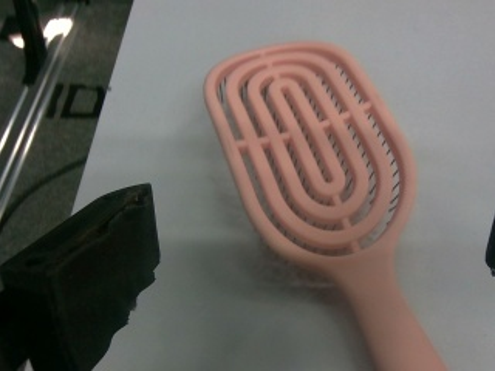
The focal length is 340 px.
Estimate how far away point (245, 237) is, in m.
0.158
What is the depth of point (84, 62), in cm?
98.1
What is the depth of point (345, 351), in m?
0.140
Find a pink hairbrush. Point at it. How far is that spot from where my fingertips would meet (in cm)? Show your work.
Where the fingertips would meet: at (319, 208), depth ≈ 11.4 cm
Pink hairbrush: at (316, 149), depth ≈ 14.1 cm
Forward = object depth - fingertip depth = 14.1 - 11.4 = 2.7 cm
Right of the fingertips ≈ 0.1 cm
Down from the fingertips ≈ -2.3 cm
Straight-line distance = sqrt(forward^2 + right^2 + down^2) = sqrt(2.7^2 + 0.1^2 + (-2.3)^2) = 3.5 cm
